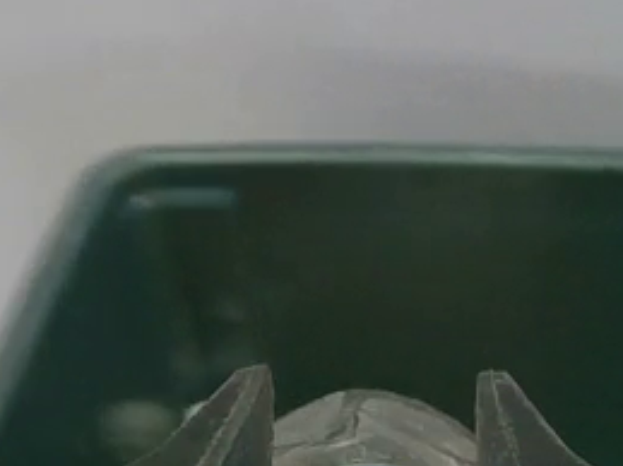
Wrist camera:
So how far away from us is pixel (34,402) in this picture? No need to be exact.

28 cm

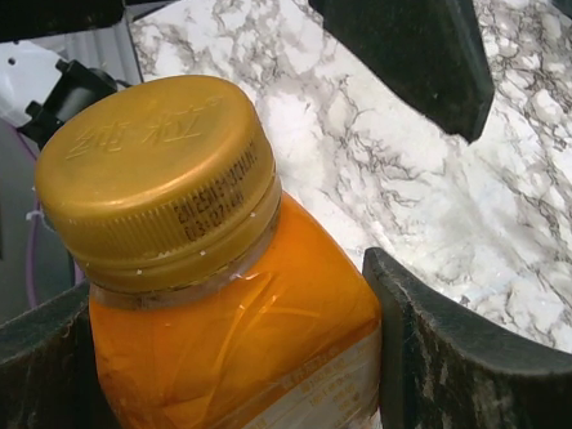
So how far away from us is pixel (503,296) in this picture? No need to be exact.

41 cm

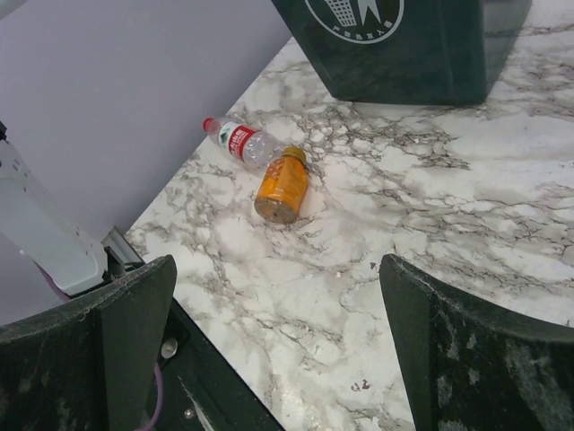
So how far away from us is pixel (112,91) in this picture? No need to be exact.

67 cm

